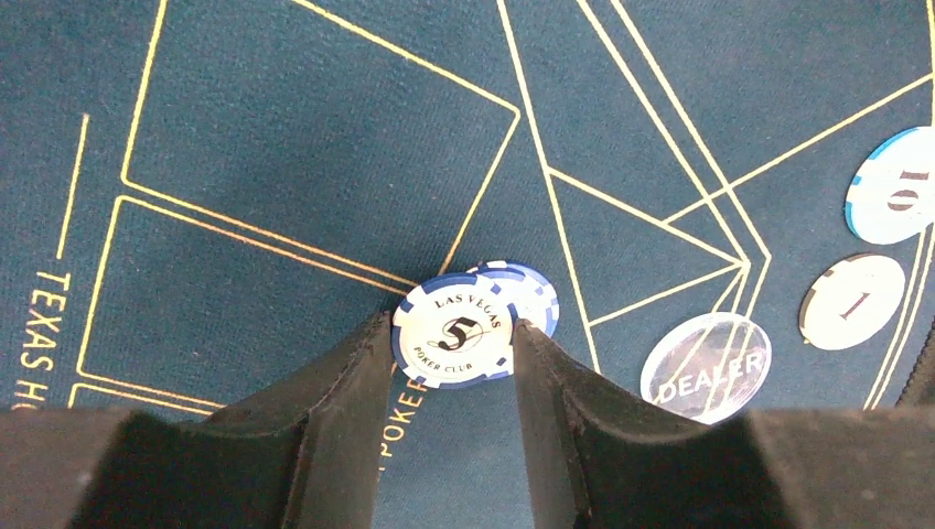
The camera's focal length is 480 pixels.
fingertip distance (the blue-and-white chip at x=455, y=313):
0.2 inches
